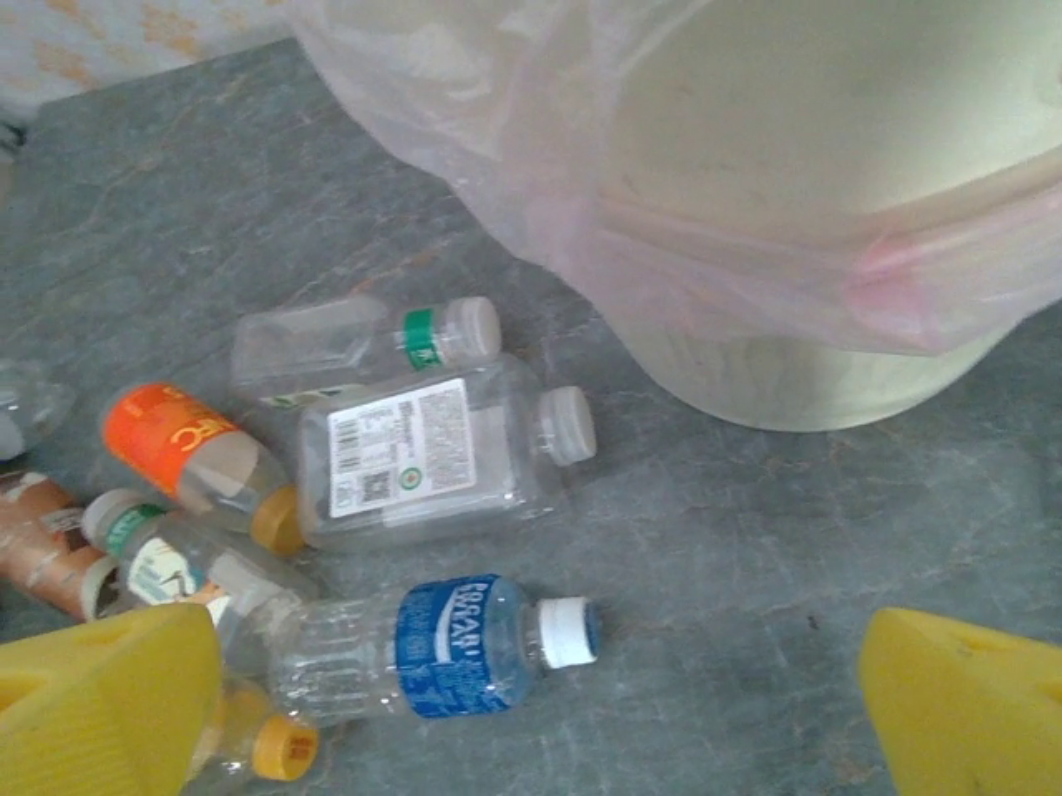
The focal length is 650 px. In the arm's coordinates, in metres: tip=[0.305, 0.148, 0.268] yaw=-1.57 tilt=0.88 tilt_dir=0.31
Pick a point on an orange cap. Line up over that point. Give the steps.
Orange cap: at (286, 745)
Where the gripper would land: (719, 638)
Error right in the picture ≈ -0.216 m
Error up in the picture ≈ -0.052 m
Picture right, in the arm's axes = (cos(yaw), sin(yaw)) = (cos(-1.57), sin(-1.57)) = (0.001, -1.000)
Picture up, in the arm's axes = (-sin(yaw), cos(yaw)) = (1.000, 0.001)
Move = error right × picture right + error up × picture up = -0.216 × (0.001, -1.000) + (-0.052) × (1.000, 0.001) = (-0.052, 0.216) m
Target = tip + move = (0.305, 0.148) + (-0.052, 0.216) = (0.253, 0.364) m
Distance to move = √((-0.052)² + 0.216²) = 0.222 m
Lined up before moving (within 0.02 m)? 0.222 ≥ 0.02, so no
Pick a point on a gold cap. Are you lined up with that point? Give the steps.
Gold cap: at (274, 526)
Where the gripper would land: (719, 638)
Error right in the picture ≈ -0.237 m
Error up in the picture ≈ 0.060 m
Picture right, in the arm's axes = (cos(yaw), sin(yaw)) = (cos(-1.57), sin(-1.57)) = (0.001, -1.000)
Picture up, in the arm's axes = (-sin(yaw), cos(yaw)) = (1.000, 0.001)
Move = error right × picture right + error up × picture up = -0.237 × (0.001, -1.000) + 0.060 × (1.000, 0.001) = (0.060, 0.237) m
Target = tip + move = (0.305, 0.148) + (0.060, 0.237) = (0.365, 0.385) m
Distance to move = √(0.060² + 0.237²) = 0.244 m
Lined up (within 0.02 m)? 0.244 ≥ 0.02, so no
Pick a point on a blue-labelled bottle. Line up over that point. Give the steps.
Blue-labelled bottle: at (452, 647)
Where the gripper would land: (719, 638)
Error right in the picture ≈ -0.111 m
Error up in the picture ≈ -0.004 m
Picture right, in the arm's axes = (cos(yaw), sin(yaw)) = (cos(-1.57), sin(-1.57)) = (0.001, -1.000)
Picture up, in the arm's axes = (-sin(yaw), cos(yaw)) = (1.000, 0.001)
Move = error right × picture right + error up × picture up = -0.111 × (0.001, -1.000) + (-0.004) × (1.000, 0.001) = (-0.004, 0.111) m
Target = tip + move = (0.305, 0.148) + (-0.004, 0.111) = (0.301, 0.259) m
Distance to move = √((-0.004)² + 0.111²) = 0.111 m
Lined up before moving (within 0.02 m)? 0.111 ≥ 0.02, so no
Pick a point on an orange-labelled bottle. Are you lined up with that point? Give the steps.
Orange-labelled bottle: at (196, 456)
Where the gripper would land: (719, 638)
Error right in the picture ≈ -0.290 m
Error up in the picture ≈ 0.102 m
Picture right, in the arm's axes = (cos(yaw), sin(yaw)) = (cos(-1.57), sin(-1.57)) = (0.001, -1.000)
Picture up, in the arm's axes = (-sin(yaw), cos(yaw)) = (1.000, 0.001)
Move = error right × picture right + error up × picture up = -0.290 × (0.001, -1.000) + 0.102 × (1.000, 0.001) = (0.102, 0.290) m
Target = tip + move = (0.305, 0.148) + (0.102, 0.290) = (0.407, 0.438) m
Distance to move = √(0.102² + 0.290²) = 0.307 m
Lined up (within 0.02 m)? 0.307 ≥ 0.02, so no
